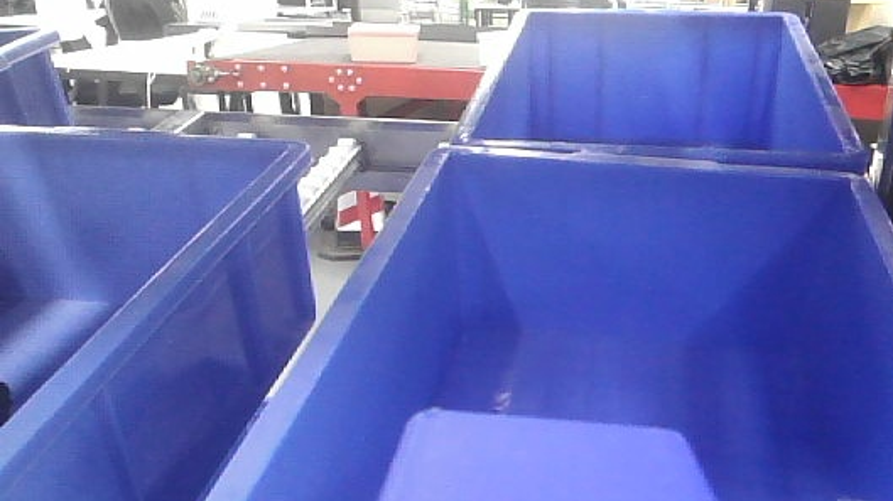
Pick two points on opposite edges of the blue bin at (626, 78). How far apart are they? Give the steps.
Actual size ≈ 35.2 cm
Edge pixels: (488, 69), (837, 94)
Apparent size = sqrt((837 - 488)^2 + (94 - 69)^2) = 350 px
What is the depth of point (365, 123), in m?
1.20
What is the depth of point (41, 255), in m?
0.80
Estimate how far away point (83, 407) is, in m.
0.44
